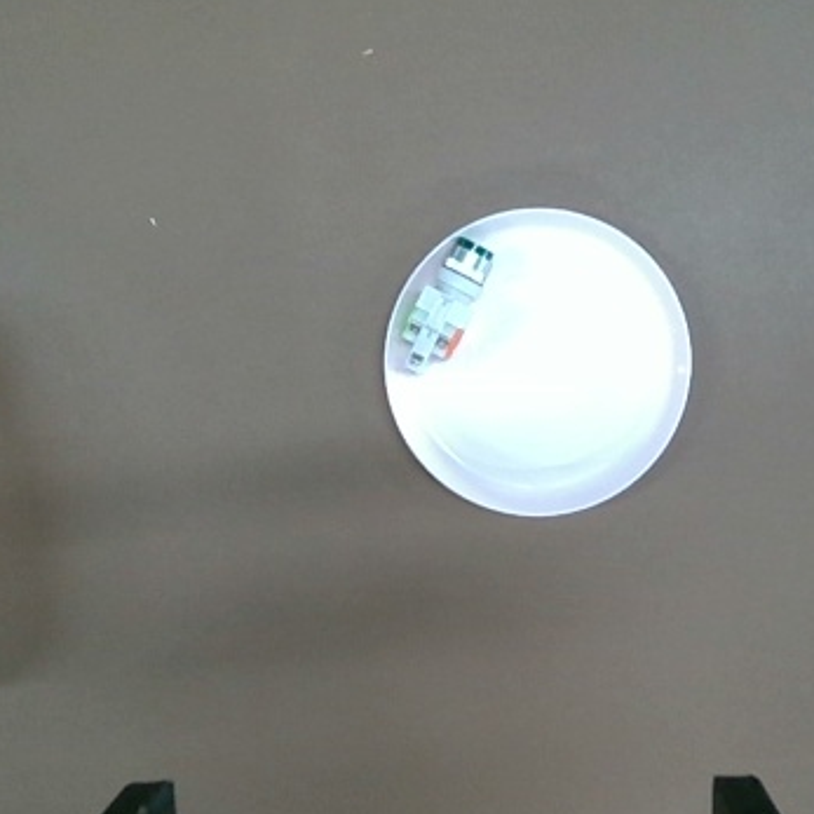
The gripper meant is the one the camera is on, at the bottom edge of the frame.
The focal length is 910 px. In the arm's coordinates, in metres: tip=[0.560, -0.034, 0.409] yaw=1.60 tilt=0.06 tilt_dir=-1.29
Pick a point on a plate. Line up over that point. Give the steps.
Plate: at (554, 404)
Spot straight below the gripper: (519, 474)
Offset right in the image ≈ 0.022 m
Offset up in the image ≈ 0.044 m
Image right, in the arm's axes = (cos(yaw), sin(yaw)) = (cos(1.60), sin(1.60)) = (-0.029, 1.000)
Image up, in the arm's axes = (-sin(yaw), cos(yaw)) = (-1.000, -0.029)
Move = offset right × image right + offset up × image up = 0.022 × (-0.029, 1.000) + 0.044 × (-1.000, -0.029) = (-0.045, 0.021) m
New position = tip + move = (0.560, -0.034) + (-0.045, 0.021) = (0.515, -0.013) m
Distance to move = √((-0.045)² + 0.021²) = 0.050 m
Lined up before the move (within 0.02 m)? 0.050 ≥ 0.02, so no
